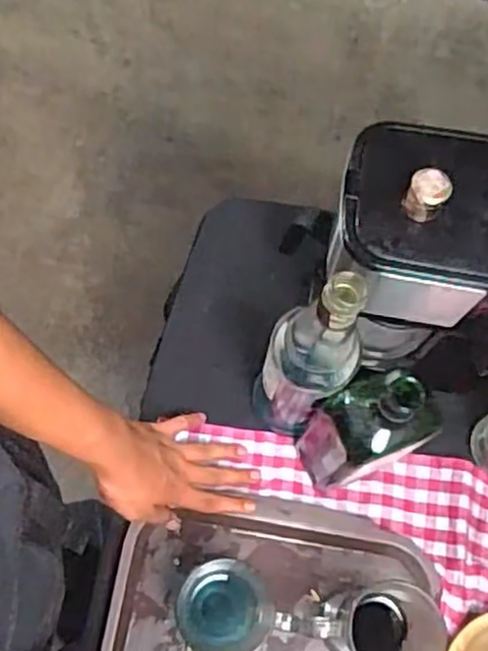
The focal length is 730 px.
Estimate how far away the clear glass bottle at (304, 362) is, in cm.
62.7
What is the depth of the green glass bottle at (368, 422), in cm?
64.9
